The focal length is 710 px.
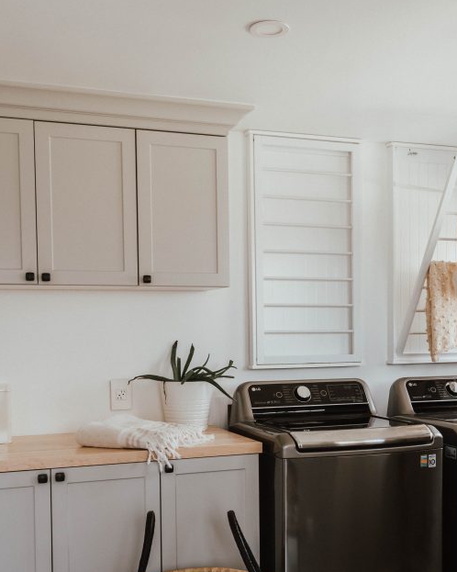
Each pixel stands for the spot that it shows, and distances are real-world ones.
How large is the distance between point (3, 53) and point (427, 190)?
2.20 metres

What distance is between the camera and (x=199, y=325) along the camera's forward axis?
11.0 ft

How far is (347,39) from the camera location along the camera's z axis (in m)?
2.39

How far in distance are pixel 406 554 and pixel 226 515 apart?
0.74 meters

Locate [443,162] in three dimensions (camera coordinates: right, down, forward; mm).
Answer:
(1148, -654, 3764)

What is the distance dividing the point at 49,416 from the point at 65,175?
3.40ft

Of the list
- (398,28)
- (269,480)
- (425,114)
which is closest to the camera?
(398,28)

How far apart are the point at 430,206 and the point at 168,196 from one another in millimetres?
1507

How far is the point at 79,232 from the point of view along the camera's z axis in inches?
114

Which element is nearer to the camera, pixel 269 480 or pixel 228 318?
pixel 269 480

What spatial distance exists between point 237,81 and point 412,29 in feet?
2.42

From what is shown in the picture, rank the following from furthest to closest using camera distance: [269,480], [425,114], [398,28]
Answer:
[425,114] > [269,480] > [398,28]

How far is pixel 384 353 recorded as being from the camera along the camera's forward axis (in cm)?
365

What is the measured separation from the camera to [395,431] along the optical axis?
2.76 m

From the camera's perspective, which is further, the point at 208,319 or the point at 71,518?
the point at 208,319

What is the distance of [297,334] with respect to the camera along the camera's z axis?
11.5 ft

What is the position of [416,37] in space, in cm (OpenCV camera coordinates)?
(62, -82, 236)

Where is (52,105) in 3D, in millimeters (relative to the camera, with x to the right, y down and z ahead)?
(-685, -704, 2872)

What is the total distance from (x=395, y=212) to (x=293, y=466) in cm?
162

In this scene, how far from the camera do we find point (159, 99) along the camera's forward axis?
2.95 m

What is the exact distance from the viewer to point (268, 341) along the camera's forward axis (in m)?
3.44

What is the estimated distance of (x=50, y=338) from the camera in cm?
314
